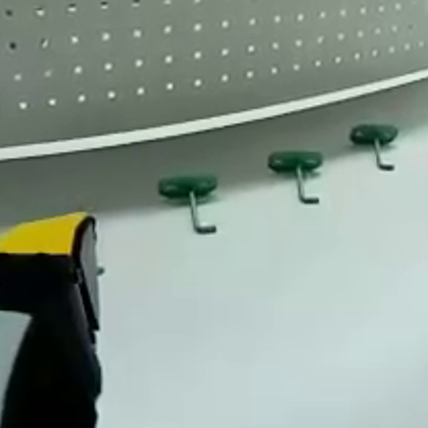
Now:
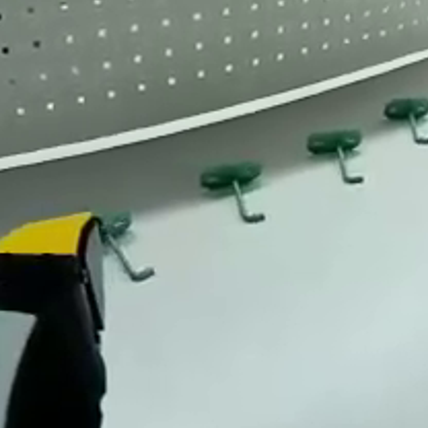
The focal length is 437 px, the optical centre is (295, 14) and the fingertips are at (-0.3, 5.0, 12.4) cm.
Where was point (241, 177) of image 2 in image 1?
[198, 189]
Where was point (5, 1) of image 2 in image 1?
out of view
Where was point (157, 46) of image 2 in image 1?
[128, 56]
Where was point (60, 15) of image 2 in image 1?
[37, 19]
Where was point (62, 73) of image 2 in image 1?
[36, 75]
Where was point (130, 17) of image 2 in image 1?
[103, 26]
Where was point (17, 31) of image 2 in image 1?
out of view
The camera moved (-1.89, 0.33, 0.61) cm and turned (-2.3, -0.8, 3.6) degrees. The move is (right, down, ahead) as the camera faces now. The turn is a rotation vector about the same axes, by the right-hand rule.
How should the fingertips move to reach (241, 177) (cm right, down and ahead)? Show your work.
In image 1: (198, 189)
Lens distortion: too large to triangulate
Depth by eye ≈ 29.7 cm
Right of the camera ≈ -3.8 cm
Down from the camera ≈ 11.8 cm
Offset = (right, down, depth) - fingertips = (-3.8, 11.8, 29.7) - (-0.3, 5.0, 12.4) = (-3.5, 6.8, 17.3) cm
Is that point where the fingertips would close? no
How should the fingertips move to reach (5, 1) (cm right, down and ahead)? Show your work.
In image 1: out of view, so can't triangulate
Depth by eye ≈ 25.7 cm
Right of the camera ≈ -20.3 cm
Down from the camera ≈ -0.9 cm
Offset = (right, down, depth) - fingertips = (-20.3, -0.9, 25.7) - (-0.3, 5.0, 12.4) = (-20.0, -5.9, 13.3) cm
Is that point where the fingertips would close? no
